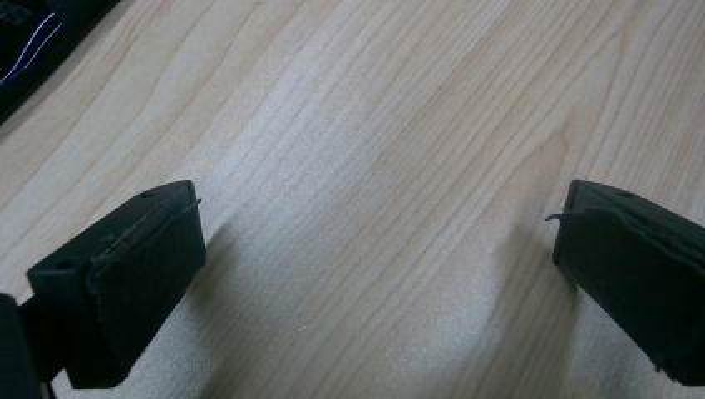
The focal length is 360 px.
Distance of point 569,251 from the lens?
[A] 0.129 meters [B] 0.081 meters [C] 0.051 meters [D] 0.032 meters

[B]

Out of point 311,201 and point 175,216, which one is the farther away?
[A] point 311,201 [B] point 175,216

[A]

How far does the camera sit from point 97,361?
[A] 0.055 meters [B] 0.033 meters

[A]

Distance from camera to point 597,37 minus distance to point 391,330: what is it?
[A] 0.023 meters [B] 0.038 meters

[B]

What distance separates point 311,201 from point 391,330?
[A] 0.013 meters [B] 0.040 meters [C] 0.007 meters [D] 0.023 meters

[B]

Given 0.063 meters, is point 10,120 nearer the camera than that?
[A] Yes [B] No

[B]

